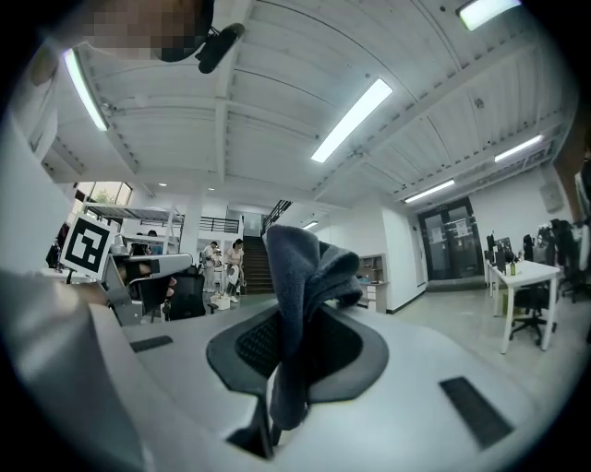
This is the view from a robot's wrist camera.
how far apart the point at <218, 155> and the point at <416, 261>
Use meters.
about 5.276 meters
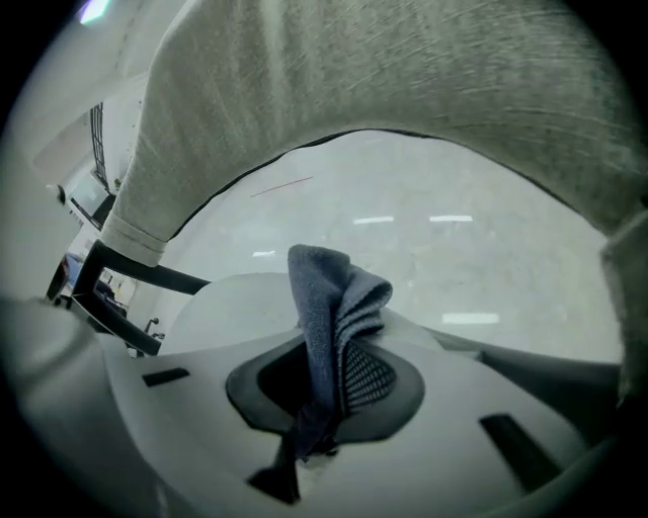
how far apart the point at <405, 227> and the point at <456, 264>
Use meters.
about 0.284 meters
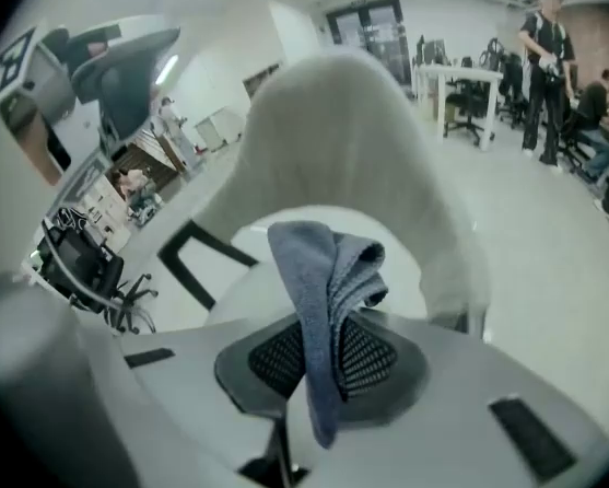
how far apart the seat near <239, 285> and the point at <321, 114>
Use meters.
about 0.439 meters
